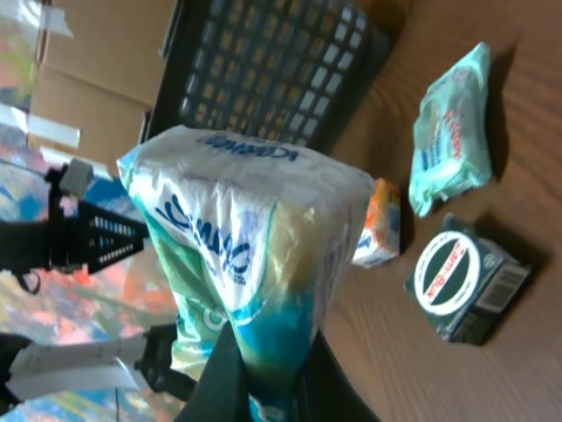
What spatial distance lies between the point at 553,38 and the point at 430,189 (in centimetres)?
12.8

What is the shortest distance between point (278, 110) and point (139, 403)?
1.393m

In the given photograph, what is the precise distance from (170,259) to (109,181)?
3.254 feet

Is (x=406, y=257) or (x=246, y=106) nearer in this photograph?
(x=406, y=257)

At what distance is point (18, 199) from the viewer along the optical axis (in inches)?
39.21

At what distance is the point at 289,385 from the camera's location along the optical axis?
75 millimetres

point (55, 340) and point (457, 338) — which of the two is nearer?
point (457, 338)

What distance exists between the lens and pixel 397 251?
13.55 inches

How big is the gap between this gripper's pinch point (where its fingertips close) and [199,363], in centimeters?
2.8

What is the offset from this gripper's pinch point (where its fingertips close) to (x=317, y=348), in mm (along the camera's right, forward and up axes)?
(13, -21, 8)

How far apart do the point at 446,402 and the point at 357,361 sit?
11.1 cm

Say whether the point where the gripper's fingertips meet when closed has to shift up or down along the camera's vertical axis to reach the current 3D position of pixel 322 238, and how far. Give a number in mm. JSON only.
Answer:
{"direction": "up", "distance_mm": 29}

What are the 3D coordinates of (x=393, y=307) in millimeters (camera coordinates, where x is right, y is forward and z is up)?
(96, 332, -83)

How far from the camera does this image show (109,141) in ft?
3.065

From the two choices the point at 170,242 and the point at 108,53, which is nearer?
the point at 170,242

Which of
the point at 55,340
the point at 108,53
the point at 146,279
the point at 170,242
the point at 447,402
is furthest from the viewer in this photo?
the point at 55,340

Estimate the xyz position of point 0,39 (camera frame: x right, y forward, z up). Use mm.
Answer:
(-635, 816, 389)

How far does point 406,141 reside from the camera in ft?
1.314

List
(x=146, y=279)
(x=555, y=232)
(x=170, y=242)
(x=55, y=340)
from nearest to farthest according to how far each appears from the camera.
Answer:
(x=170, y=242), (x=555, y=232), (x=146, y=279), (x=55, y=340)

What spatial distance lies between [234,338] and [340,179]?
41 mm

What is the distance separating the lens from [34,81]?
861 mm

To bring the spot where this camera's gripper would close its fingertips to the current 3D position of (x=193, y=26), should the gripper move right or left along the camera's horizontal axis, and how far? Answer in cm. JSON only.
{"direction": "left", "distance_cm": 10.2}

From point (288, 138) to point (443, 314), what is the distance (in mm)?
388

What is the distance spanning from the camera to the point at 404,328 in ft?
1.018

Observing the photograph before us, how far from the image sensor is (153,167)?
87 mm

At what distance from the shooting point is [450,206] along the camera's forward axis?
30.7cm

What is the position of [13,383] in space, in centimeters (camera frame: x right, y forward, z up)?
(-36.3, 49.2, -23.5)
